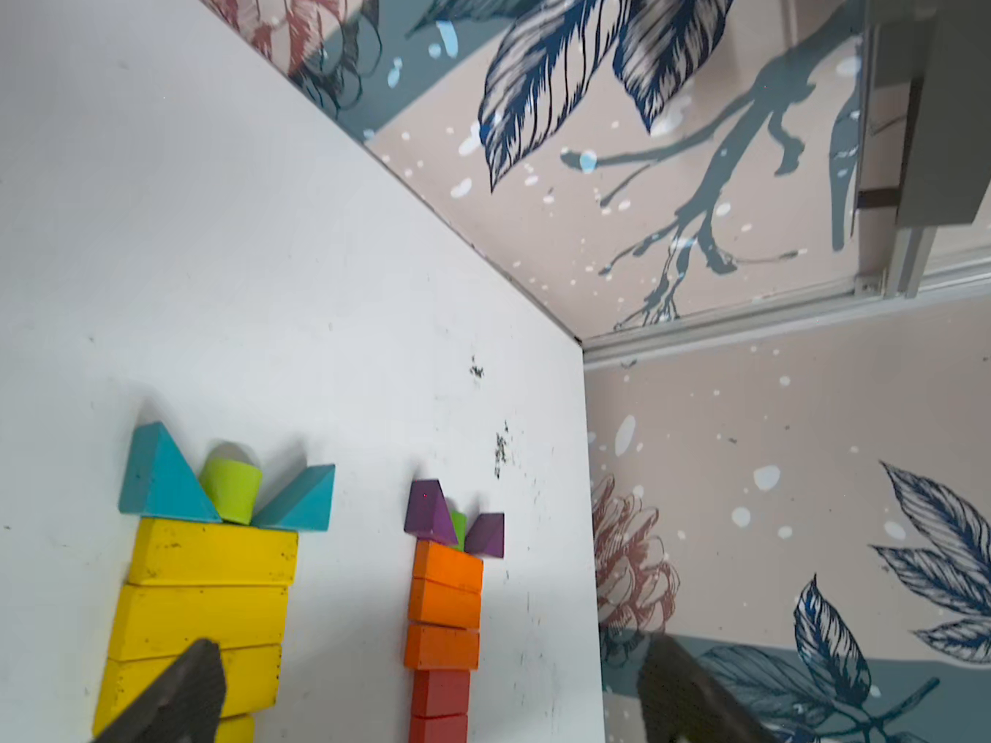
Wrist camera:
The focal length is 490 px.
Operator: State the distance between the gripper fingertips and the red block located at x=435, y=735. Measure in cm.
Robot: 35.5 cm
